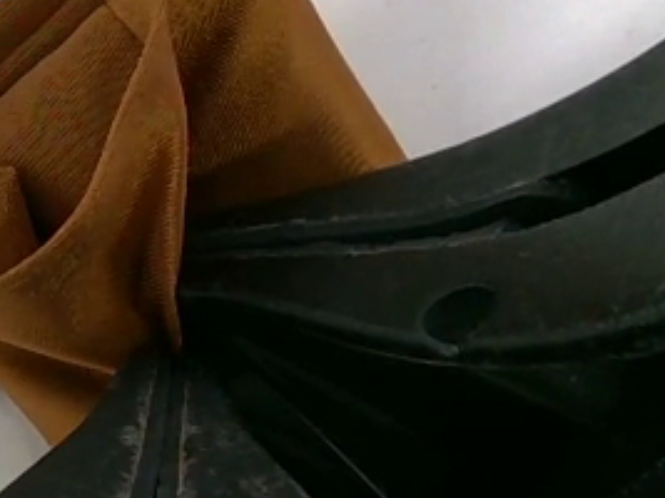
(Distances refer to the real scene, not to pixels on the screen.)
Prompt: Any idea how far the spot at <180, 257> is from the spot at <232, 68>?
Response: 3.1 centimetres

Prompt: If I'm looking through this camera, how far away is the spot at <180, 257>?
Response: Roughly 14.2 centimetres from the viewpoint.

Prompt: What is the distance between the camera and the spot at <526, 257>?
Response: Around 10.3 centimetres.

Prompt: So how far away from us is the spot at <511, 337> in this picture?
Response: Looks like 9.8 centimetres.

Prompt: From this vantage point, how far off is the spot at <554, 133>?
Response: Roughly 11.7 centimetres.

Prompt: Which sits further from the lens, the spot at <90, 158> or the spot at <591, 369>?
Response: The farther one is the spot at <90, 158>.

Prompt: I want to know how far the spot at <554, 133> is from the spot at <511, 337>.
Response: I'd say 3.1 centimetres.

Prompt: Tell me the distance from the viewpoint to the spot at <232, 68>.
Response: Roughly 15.1 centimetres from the viewpoint.

